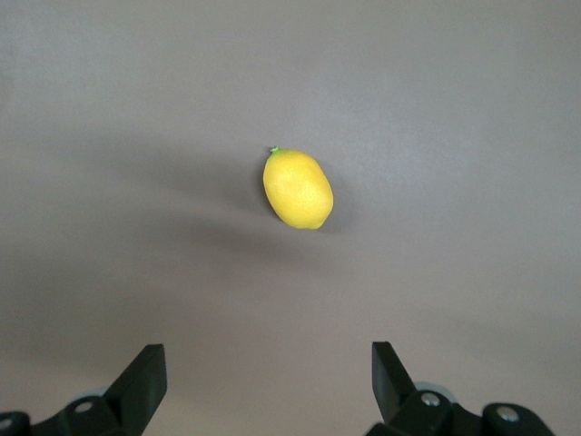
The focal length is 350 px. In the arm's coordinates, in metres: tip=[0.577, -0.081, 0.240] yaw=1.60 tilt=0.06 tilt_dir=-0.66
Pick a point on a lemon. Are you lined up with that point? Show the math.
Lemon: pixel (300, 194)
Where the gripper would land: (289, 237)
Gap right in the picture ≈ 0.013 m
Gap up in the picture ≈ 0.054 m
Picture right, in the arm's axes = (cos(yaw), sin(yaw)) = (cos(1.60), sin(1.60)) = (-0.029, 1.000)
Picture up, in the arm's axes = (-sin(yaw), cos(yaw)) = (-1.000, -0.029)
Move = gap right × picture right + gap up × picture up = 0.013 × (-0.029, 1.000) + 0.054 × (-1.000, -0.029) = (-0.054, 0.011) m
Target = tip + move = (0.577, -0.081) + (-0.054, 0.011) = (0.523, -0.070) m
Distance to move = √((-0.054)² + 0.011²) = 0.055 m
Lined up (within 0.02 m)? 0.055 ≥ 0.02, so no
